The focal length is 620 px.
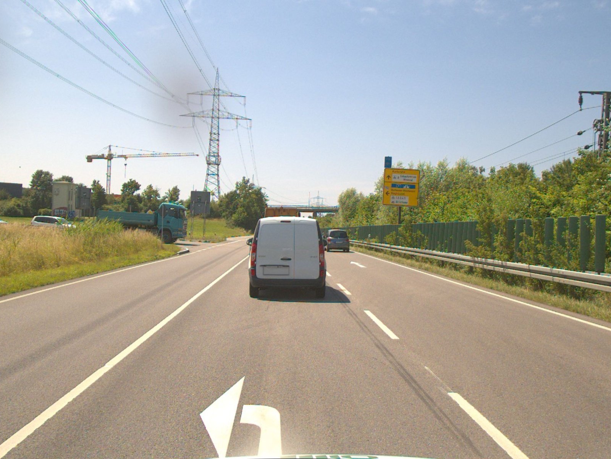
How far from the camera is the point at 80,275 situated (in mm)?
18881

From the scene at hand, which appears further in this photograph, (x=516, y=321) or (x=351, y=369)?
(x=516, y=321)

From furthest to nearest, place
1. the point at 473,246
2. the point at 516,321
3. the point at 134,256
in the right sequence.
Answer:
1. the point at 134,256
2. the point at 473,246
3. the point at 516,321

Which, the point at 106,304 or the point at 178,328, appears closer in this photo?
the point at 178,328

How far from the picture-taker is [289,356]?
757 centimetres

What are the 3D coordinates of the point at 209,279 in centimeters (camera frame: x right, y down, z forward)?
(-294, 144, 1883)

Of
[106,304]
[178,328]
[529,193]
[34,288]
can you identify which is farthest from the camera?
[529,193]

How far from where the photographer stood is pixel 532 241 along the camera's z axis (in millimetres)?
16519

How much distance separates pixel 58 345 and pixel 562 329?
7628 mm

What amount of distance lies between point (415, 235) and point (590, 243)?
17.3 meters

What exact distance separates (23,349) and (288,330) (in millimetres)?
3741

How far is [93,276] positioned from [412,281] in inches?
391

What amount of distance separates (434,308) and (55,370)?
7896 millimetres

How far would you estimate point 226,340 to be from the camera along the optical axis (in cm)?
856

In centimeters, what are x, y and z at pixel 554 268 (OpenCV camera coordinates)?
(599, 88, 1491)

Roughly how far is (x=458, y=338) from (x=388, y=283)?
938cm

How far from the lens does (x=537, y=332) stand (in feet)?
31.5

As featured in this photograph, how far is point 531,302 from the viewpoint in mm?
13744

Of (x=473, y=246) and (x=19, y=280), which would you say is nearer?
(x=19, y=280)

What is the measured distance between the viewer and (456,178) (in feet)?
143

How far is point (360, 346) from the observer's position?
330 inches

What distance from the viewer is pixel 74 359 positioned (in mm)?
7225

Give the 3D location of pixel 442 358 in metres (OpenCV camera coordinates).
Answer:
(1.67, 1.50, 7.56)
